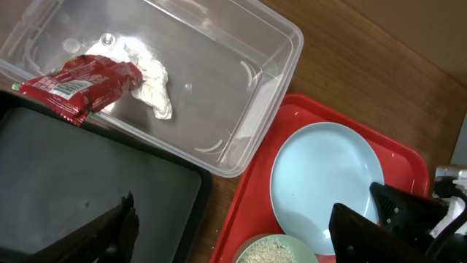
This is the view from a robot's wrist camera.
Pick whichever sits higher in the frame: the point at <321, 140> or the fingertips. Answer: The point at <321, 140>.
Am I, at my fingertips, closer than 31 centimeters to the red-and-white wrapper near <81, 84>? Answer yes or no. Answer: Yes.
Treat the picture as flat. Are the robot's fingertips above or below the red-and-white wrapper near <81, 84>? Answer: Below.
